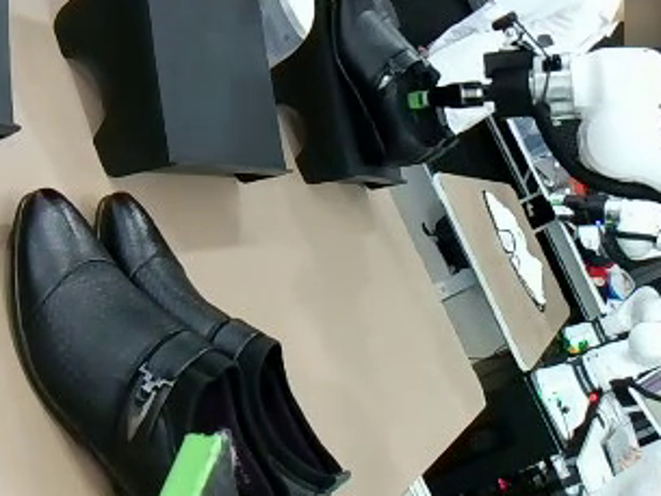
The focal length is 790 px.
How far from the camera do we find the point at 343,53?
3.296ft

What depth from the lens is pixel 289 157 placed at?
98.5 cm

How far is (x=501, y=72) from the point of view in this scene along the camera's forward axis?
98.5cm

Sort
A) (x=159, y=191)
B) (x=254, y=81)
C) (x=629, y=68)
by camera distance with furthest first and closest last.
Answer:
1. (x=629, y=68)
2. (x=254, y=81)
3. (x=159, y=191)

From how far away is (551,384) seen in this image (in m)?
2.030

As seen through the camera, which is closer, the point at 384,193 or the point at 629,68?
the point at 629,68

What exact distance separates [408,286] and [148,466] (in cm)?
74.4

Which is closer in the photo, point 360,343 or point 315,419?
point 315,419

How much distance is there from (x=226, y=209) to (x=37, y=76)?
24.8cm

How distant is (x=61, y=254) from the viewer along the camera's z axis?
488mm

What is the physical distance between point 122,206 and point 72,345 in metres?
0.142

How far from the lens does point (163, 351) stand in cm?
46.5

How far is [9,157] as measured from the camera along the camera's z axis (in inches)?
21.01

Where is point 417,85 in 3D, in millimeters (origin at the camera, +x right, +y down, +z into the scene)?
(111, -213, 1009)

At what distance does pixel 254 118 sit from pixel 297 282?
0.194 meters

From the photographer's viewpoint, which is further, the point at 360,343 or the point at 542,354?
the point at 542,354

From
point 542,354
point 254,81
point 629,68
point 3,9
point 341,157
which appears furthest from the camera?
point 542,354

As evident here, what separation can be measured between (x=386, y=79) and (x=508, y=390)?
1220 millimetres

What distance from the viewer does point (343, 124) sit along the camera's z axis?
3.258 ft

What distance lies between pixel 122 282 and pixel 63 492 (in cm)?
14.0

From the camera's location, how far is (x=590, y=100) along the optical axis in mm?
913

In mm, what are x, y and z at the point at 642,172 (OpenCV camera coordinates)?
(367, -90, 876)

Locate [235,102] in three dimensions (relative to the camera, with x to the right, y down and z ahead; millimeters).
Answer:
(-91, -134, 723)
